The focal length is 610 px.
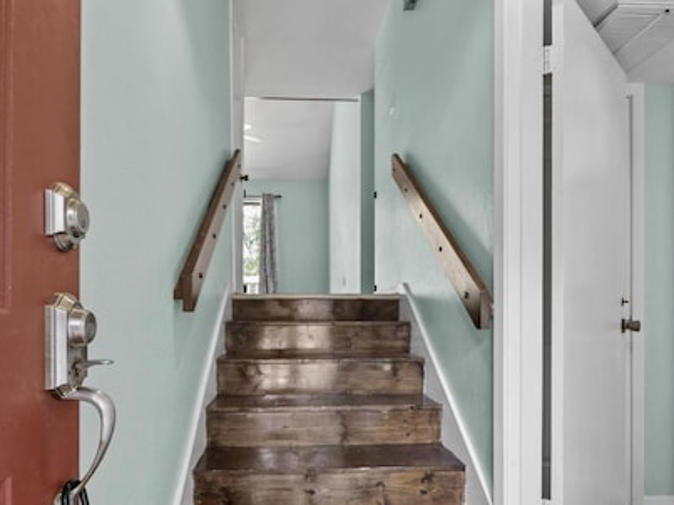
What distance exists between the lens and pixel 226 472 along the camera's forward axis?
6.80 ft

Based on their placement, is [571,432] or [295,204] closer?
[571,432]

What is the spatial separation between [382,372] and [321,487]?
75 cm

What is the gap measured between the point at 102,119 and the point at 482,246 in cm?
127

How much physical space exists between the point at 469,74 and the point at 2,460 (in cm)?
198

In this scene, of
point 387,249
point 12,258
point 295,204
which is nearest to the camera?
point 12,258

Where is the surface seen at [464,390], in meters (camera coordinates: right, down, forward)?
(0.47, 0.51, 2.20)

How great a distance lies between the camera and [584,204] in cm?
198

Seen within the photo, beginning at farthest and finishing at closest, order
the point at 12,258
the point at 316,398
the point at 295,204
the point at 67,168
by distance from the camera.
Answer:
1. the point at 295,204
2. the point at 316,398
3. the point at 67,168
4. the point at 12,258

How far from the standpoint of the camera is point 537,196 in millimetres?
1827

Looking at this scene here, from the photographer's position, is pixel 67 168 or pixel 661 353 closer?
pixel 67 168

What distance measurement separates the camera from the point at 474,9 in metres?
2.17

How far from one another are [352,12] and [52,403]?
12.6ft

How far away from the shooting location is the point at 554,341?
183 cm

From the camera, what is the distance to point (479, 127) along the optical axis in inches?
82.0

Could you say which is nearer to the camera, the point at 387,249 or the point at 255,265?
the point at 387,249

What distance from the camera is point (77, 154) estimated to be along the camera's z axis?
32.7 inches

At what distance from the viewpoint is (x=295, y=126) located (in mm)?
7834

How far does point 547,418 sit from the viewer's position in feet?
7.43

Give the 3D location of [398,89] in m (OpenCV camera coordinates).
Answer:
(0.37, -0.96, 3.64)

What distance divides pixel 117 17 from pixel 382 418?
1690 mm

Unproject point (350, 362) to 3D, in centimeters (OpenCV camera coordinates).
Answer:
(6, 50, 271)

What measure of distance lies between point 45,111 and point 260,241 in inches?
330
